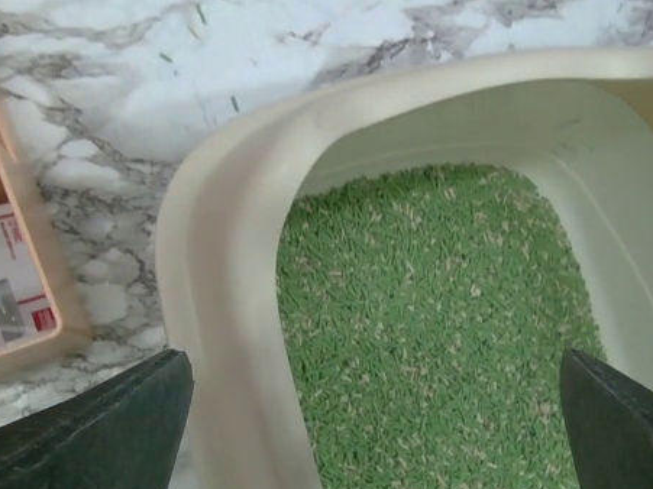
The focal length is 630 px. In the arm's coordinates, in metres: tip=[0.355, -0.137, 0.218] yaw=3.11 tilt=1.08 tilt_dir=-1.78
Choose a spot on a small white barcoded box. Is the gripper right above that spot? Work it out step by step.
Small white barcoded box: pixel (12, 308)
Spot straight below the gripper: (267, 382)
Offset right in the picture ~ -0.121 m
Offset up in the picture ~ 0.033 m
Picture right, in the arm's axes = (cos(yaw), sin(yaw)) = (cos(3.11), sin(3.11)) = (-1.000, 0.032)
Picture up, in the arm's axes = (-sin(yaw), cos(yaw)) = (-0.032, -1.000)
Move = offset right * picture right + offset up * picture up = -0.121 * (-1.000, 0.032) + 0.033 * (-0.032, -1.000) = (0.120, -0.037) m
New position = tip + move = (0.355, -0.137) + (0.120, -0.037) = (0.475, -0.174) m
Length of the move = sqrt(0.120**2 + (-0.037)**2) = 0.126 m
Lined up (within 0.02 m)? 0.126 >= 0.02, so no
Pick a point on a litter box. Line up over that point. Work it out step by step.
Litter box: pixel (617, 125)
Spot straight below the gripper: (267, 382)
Offset right in the picture ~ 0.161 m
Offset up in the picture ~ 0.129 m
Picture right, in the arm's axes = (cos(yaw), sin(yaw)) = (cos(3.11), sin(3.11)) = (-1.000, 0.032)
Picture up, in the arm's axes = (-sin(yaw), cos(yaw)) = (-0.032, -1.000)
Move = offset right * picture right + offset up * picture up = 0.161 * (-1.000, 0.032) + 0.129 * (-0.032, -1.000) = (-0.165, -0.124) m
New position = tip + move = (0.355, -0.137) + (-0.165, -0.124) = (0.190, -0.261) m
Length of the move = sqrt((-0.165)**2 + (-0.124)**2) = 0.206 m
Lined up before the move (within 0.02 m)? 0.206 >= 0.02, so no
